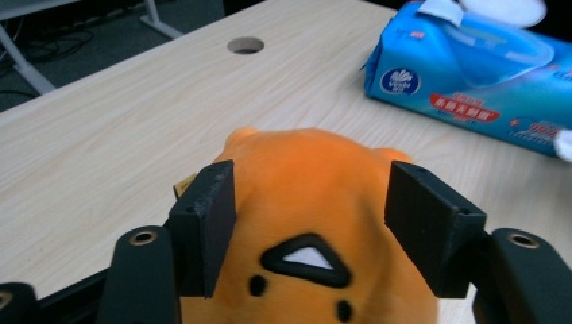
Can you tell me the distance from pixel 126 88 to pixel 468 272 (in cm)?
35.5

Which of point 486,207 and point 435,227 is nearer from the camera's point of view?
point 435,227

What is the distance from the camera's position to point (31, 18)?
1.717m

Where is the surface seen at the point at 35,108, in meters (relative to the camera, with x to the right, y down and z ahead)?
(-0.257, -0.055, 0.299)

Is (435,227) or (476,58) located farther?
(476,58)

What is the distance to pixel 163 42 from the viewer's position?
1744 millimetres

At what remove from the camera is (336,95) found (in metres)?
0.325

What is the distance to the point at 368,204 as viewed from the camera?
0.123 m

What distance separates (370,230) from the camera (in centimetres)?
11.3

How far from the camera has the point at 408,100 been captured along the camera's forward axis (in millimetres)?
294

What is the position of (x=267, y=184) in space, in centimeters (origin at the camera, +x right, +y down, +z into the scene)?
(-0.7, 0.9, 12.0)

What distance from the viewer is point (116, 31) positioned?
6.004 ft

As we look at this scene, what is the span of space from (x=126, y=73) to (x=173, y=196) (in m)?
0.199

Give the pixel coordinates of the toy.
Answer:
(310, 154)

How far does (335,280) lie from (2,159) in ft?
1.012

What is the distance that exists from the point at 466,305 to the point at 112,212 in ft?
0.831

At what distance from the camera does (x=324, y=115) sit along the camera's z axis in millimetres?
301
